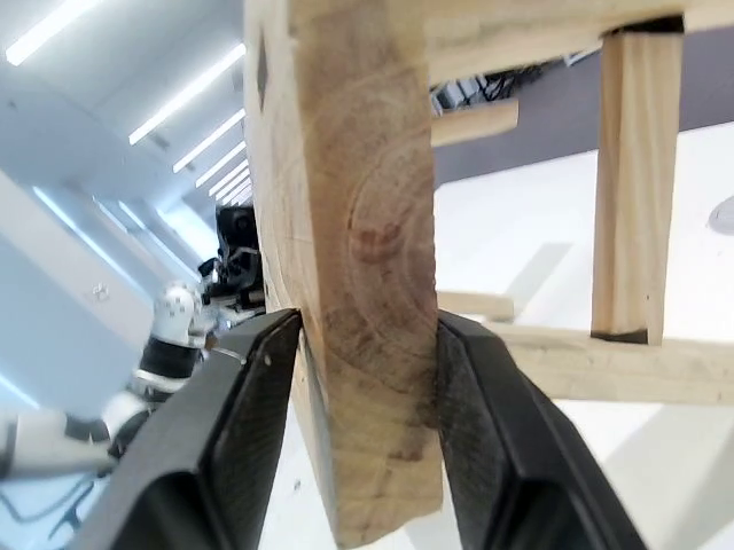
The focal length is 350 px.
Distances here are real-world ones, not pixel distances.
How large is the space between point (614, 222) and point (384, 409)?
9.7 centimetres

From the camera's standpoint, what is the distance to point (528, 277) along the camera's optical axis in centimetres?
36.9

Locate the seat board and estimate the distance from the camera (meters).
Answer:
[360, 262], 0.081 meters

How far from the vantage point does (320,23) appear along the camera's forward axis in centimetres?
7.1

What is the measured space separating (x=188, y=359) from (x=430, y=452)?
1.231 feet

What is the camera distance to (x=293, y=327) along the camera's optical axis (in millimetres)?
93

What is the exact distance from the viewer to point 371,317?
8.4 centimetres

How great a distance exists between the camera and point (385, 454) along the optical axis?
0.09 metres

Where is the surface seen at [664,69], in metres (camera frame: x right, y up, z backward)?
(0.090, 0.068, -0.103)

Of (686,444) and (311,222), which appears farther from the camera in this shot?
(686,444)

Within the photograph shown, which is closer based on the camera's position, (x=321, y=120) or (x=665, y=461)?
(x=321, y=120)

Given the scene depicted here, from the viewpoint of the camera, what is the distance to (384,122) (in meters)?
0.08

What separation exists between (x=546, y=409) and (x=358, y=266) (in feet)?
0.15

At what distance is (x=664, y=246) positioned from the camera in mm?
115

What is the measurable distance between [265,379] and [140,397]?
0.41 m

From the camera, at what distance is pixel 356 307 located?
8.2 centimetres

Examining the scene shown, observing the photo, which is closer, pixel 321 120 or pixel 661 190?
pixel 321 120

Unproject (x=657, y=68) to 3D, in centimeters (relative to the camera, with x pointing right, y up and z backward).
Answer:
(8.7, 6.8, -10.3)
